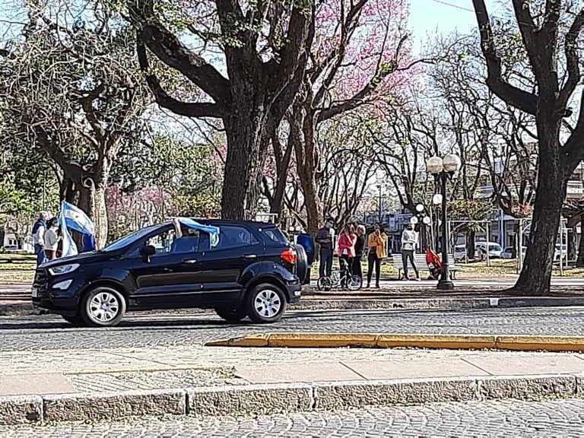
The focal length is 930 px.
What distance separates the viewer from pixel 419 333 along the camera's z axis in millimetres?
13461

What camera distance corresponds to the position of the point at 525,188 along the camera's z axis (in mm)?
52719

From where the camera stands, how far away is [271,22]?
799 inches

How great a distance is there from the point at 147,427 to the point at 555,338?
19.3 ft

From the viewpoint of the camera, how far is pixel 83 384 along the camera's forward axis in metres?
8.12

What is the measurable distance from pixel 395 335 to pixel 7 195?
144 ft

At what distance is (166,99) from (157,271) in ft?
20.9

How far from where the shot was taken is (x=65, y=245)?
19.0 m

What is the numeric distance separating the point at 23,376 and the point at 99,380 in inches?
29.3

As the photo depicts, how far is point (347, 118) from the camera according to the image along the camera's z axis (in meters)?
44.4

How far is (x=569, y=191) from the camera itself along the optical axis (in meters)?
60.6

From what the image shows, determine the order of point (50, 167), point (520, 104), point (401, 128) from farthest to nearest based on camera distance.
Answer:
point (401, 128) → point (50, 167) → point (520, 104)

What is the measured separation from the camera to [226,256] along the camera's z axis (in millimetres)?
14930

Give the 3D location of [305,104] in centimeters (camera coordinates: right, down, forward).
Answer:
(42, -364, 2945)

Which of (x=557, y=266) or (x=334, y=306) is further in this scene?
(x=557, y=266)

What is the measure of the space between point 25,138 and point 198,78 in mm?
11437

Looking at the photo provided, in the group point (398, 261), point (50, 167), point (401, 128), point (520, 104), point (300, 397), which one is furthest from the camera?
point (401, 128)

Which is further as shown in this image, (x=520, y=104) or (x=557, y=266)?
(x=557, y=266)

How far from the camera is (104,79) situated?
938 inches

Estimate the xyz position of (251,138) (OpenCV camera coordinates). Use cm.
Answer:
(-83, -166, 1902)

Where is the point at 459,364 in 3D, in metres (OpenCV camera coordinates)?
(1.70, 1.47, 9.38)

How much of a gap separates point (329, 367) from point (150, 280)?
6083 millimetres
